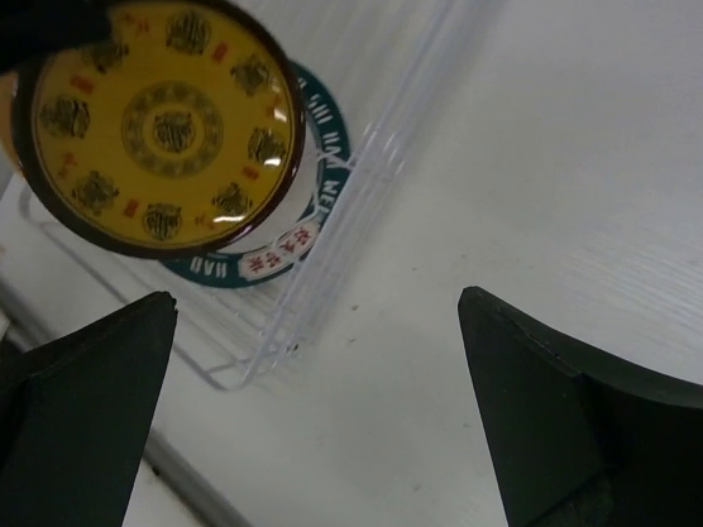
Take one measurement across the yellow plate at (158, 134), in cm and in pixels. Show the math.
Physical size ≈ 14.8 cm
Edges: (61, 222), (262, 28)
Size in the image = √((262 − 61)² + (222 − 28)²) = 279 px
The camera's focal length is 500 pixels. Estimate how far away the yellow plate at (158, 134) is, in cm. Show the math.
Depth = focal length × physical size / size in the image = 500 × 14.8 / 279 = 26.5 cm
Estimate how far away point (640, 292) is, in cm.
32.8
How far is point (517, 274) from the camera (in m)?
0.36
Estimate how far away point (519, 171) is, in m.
0.38
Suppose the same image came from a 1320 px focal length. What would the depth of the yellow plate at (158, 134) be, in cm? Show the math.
Depth = focal length × physical size / size in the image = 1320 × 14.8 / 279 = 70.0 cm
